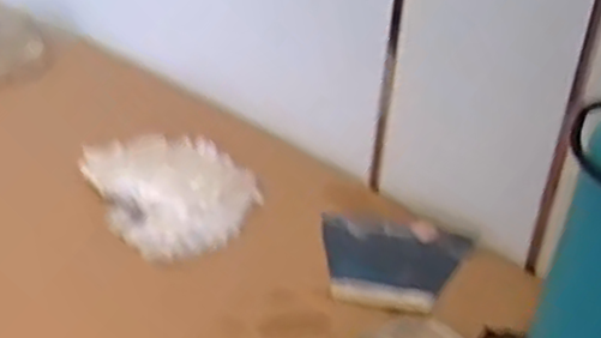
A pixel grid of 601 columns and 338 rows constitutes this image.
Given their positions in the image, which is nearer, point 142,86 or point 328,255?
point 328,255

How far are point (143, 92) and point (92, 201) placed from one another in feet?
0.54

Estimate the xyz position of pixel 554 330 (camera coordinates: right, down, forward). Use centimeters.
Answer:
(18.6, 11.8, 63.7)

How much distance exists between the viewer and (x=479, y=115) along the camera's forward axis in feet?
2.56

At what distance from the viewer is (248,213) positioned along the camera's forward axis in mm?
804

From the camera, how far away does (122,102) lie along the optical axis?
919mm

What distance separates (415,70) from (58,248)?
352mm

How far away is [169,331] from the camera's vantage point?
0.71 metres

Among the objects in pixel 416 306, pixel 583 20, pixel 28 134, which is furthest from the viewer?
pixel 28 134

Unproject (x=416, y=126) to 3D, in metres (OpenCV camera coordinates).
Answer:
(0.109, -0.040, 0.825)

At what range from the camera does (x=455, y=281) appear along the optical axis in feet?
2.41

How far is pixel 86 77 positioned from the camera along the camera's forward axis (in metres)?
0.95

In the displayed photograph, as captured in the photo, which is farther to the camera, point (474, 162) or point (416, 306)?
point (474, 162)

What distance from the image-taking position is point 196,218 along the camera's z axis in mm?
765

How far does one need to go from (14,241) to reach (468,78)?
42.5cm

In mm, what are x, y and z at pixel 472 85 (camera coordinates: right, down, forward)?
(147, -71, 751)

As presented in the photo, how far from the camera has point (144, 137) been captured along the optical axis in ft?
2.87

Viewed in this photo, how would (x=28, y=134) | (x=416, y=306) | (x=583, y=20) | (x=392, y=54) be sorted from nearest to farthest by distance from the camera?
1. (x=583, y=20)
2. (x=416, y=306)
3. (x=392, y=54)
4. (x=28, y=134)

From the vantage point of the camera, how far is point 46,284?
76.8cm

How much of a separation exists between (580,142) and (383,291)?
0.802 ft

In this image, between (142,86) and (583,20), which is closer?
(583,20)

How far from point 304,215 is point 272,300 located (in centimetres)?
11.6

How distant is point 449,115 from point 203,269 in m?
0.26
